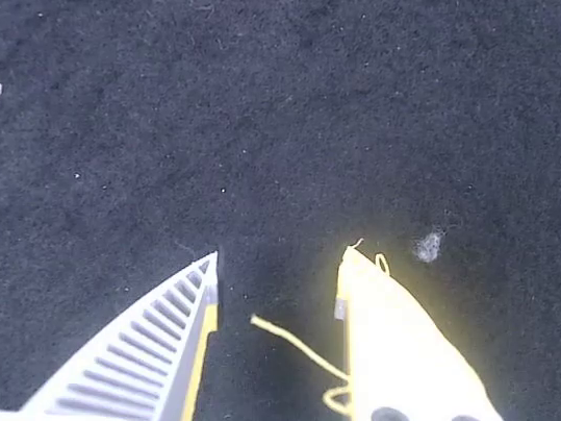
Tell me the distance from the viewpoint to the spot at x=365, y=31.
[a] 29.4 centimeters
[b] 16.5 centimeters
b
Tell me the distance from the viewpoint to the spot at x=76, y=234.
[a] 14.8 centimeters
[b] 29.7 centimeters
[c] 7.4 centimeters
a
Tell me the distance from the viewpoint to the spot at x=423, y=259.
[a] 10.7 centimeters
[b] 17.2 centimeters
b
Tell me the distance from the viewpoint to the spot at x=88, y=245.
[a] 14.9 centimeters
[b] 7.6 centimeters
a
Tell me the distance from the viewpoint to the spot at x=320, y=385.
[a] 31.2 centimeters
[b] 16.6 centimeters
b
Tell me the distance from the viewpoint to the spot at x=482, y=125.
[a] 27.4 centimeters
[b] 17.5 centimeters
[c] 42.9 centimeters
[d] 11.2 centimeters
b
